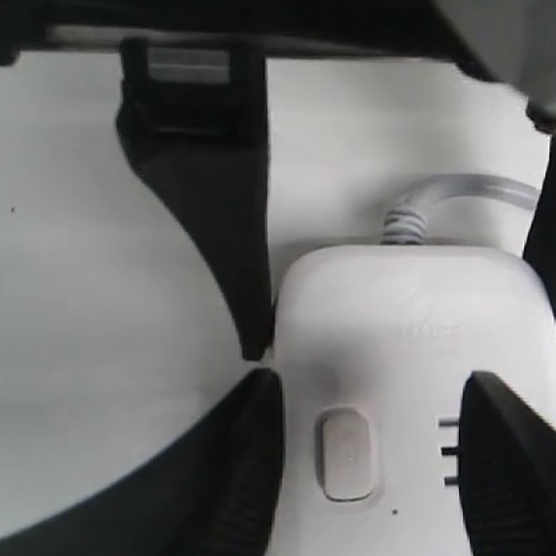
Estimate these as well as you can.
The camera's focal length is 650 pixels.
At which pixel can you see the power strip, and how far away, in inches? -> 407,309, 6.2 inches
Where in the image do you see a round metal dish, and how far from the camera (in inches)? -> I don't see the round metal dish anywhere in the frame.
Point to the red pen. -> I don't see the red pen anywhere in the frame.
